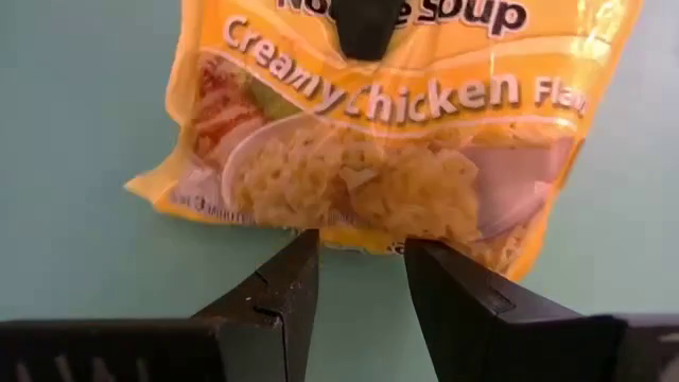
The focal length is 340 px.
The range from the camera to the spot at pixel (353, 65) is 96 mm.
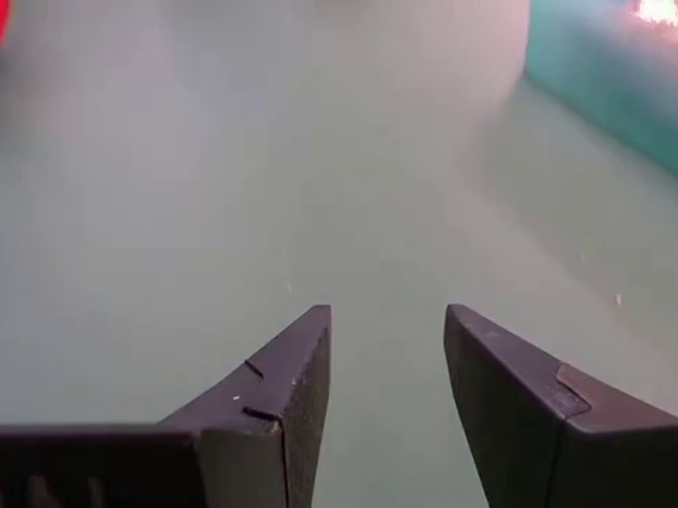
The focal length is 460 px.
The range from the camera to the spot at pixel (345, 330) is 203 mm.
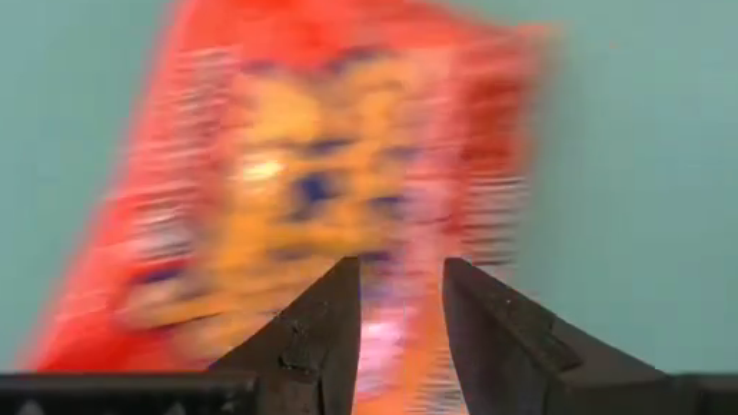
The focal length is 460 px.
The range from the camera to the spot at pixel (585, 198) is 172 mm.
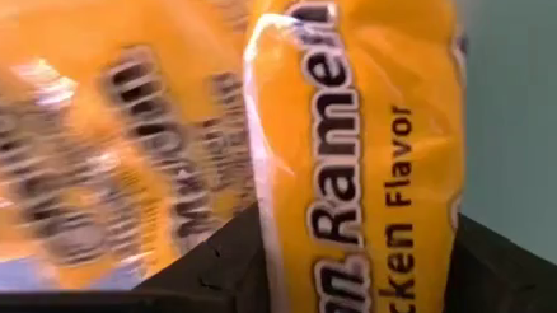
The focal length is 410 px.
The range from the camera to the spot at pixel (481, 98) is 198 mm.
